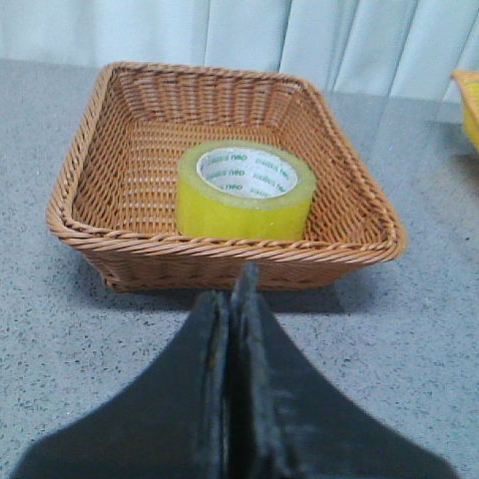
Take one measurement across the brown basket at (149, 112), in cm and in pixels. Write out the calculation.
True size ≈ 24.3 cm
Edge pixels: (57, 177), (369, 174)
Size in pixels = √((369 - 57)² + (177 - 174)²) = 312 px
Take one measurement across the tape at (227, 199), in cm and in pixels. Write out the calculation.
True size ≈ 10.2 cm
Edge pixels: (178, 186), (312, 192)
Size in pixels = √((312 - 178)² + (192 - 186)²) = 134 px
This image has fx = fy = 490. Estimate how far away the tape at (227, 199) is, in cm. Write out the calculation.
Depth = focal length × true size / size in pixels = 490 × 10.2 / 134 = 37.3 cm
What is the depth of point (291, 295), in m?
0.369
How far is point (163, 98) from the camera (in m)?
0.568
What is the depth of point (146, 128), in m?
0.552
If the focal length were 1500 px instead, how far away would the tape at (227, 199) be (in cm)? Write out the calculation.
Depth = focal length × true size / size in pixels = 1500 × 10.2 / 134 = 114.2 cm
